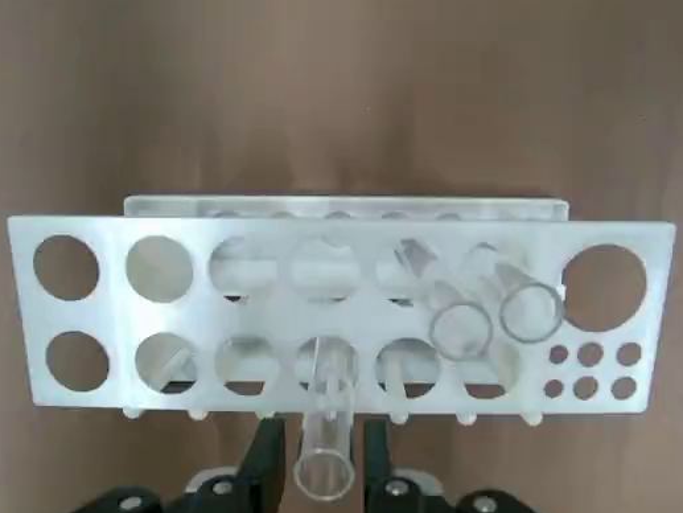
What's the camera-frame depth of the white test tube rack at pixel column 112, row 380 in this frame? about 182 mm
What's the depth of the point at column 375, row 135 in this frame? about 257 mm
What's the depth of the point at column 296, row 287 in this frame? about 173 mm
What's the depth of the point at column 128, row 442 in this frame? about 295 mm
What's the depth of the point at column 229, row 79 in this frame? about 255 mm
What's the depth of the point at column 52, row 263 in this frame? about 276 mm
